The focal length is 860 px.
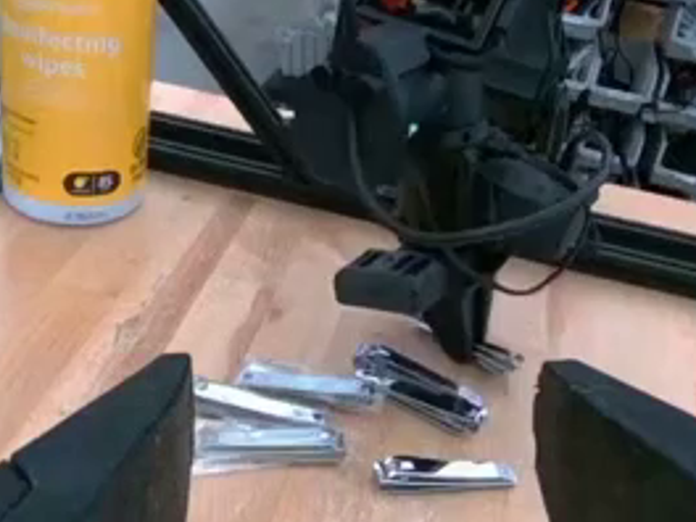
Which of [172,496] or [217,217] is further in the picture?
[217,217]

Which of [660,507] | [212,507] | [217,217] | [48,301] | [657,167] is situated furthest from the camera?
[657,167]

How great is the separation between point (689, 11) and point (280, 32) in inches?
63.49

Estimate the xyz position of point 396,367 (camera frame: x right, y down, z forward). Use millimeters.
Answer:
(28, 65, 526)

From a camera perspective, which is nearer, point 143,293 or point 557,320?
point 143,293

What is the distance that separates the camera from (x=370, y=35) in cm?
40.2

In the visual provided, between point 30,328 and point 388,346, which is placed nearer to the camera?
point 30,328

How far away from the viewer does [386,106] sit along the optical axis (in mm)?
401

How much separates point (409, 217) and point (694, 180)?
2.026 metres

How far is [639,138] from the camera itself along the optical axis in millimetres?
2252

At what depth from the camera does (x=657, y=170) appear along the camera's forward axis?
7.518 feet

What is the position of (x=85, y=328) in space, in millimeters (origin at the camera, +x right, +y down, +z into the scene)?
(-162, 41, 513)

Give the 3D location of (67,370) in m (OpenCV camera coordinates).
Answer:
(-0.162, 0.063, 0.478)

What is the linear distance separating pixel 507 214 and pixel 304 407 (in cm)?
15.6

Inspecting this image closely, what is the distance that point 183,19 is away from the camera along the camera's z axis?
2.081 ft

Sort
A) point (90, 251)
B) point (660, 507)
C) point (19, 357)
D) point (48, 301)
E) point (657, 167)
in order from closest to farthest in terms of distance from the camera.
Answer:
1. point (660, 507)
2. point (19, 357)
3. point (48, 301)
4. point (90, 251)
5. point (657, 167)

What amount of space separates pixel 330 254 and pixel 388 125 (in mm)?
241

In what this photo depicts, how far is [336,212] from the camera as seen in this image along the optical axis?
688 mm

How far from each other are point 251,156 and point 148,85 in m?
0.135

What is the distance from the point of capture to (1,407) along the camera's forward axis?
1.460 feet

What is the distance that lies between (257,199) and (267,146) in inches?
1.71

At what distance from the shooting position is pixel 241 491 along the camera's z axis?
430 mm

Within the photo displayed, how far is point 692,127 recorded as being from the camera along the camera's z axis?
2.200 m
